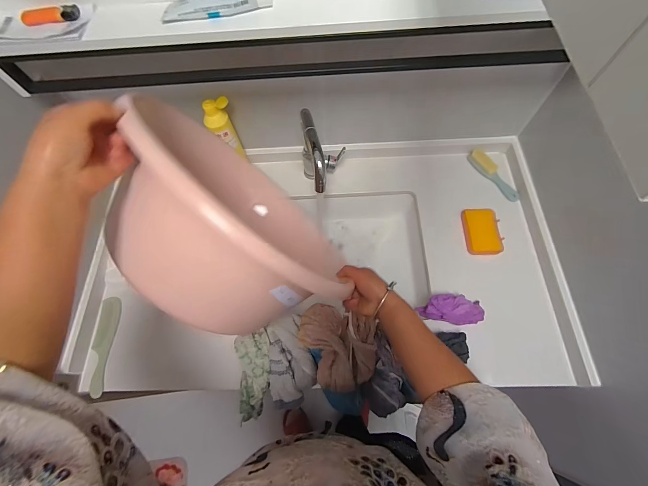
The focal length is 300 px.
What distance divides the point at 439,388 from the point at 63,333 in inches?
16.93

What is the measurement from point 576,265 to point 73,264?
80.9cm

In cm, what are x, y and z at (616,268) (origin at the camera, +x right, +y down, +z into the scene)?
(51.1, 4.4, 51.9)

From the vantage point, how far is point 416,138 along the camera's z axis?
797 millimetres

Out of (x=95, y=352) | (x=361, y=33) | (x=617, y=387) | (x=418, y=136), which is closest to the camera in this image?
(x=361, y=33)

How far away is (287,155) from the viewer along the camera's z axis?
80.2 cm

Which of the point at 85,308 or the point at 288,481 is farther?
the point at 85,308

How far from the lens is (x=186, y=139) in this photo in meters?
0.50

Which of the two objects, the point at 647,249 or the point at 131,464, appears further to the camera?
the point at 647,249

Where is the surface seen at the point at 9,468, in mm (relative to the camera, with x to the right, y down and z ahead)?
(-219, 157, 207)

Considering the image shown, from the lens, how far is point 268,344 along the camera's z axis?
0.60 meters

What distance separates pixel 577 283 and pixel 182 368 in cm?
93.1

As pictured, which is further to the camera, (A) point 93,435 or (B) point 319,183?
(B) point 319,183

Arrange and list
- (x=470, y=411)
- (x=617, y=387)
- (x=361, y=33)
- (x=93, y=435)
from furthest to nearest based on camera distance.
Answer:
(x=617, y=387), (x=361, y=33), (x=470, y=411), (x=93, y=435)

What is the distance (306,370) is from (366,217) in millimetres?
459

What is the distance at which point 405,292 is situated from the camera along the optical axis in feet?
2.48

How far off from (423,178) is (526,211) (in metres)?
0.26

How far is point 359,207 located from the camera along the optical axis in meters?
0.86

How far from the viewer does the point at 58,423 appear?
24.6 centimetres

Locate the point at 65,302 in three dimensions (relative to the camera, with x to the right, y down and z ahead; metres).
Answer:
(-0.262, 0.061, 0.301)

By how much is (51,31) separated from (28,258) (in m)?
0.41

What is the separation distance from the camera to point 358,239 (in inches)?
33.60

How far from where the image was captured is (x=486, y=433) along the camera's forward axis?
0.34 meters
